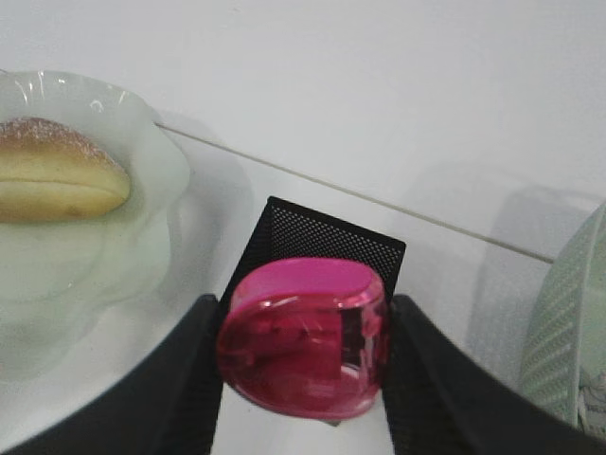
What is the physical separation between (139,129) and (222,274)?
0.117 m

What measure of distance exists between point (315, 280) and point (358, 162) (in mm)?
282

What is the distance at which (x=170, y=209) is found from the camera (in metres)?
0.349

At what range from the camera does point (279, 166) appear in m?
0.374

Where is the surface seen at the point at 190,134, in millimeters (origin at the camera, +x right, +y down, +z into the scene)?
(-95, -63, 387)

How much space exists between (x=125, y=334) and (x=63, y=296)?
0.162 ft

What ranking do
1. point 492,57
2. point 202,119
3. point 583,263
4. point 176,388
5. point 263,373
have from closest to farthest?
point 176,388
point 263,373
point 583,263
point 202,119
point 492,57

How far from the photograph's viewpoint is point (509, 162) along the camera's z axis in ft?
1.277

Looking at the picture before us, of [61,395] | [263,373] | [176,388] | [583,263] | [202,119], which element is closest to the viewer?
[176,388]

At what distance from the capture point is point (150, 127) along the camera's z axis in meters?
0.320

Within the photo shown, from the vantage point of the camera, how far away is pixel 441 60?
17.71 inches

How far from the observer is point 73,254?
0.322 m

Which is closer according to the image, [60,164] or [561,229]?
[60,164]

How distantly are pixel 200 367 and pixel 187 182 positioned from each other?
0.222 m

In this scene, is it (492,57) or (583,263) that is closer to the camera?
(583,263)

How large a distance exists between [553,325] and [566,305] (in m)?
0.015

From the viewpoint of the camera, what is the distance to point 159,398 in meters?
0.074

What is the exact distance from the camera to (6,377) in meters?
0.234

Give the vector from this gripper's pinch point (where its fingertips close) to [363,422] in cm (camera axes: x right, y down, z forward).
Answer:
(3.6, 10.1, 15.8)

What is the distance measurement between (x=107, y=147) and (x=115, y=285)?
0.347 ft

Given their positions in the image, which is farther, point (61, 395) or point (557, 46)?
point (557, 46)

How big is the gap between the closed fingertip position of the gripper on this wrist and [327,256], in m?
0.134

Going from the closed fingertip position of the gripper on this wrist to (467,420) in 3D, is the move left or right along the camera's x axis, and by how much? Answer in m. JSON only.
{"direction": "right", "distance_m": 0.024}

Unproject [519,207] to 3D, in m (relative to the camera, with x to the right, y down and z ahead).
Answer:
(0.168, -0.002, 0.367)

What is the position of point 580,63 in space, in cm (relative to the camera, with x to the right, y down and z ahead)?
(27.0, -14.3, 45.8)

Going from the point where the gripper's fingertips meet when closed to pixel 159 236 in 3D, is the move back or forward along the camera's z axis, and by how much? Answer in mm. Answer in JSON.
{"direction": "forward", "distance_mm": 158}

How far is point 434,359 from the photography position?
8.5cm
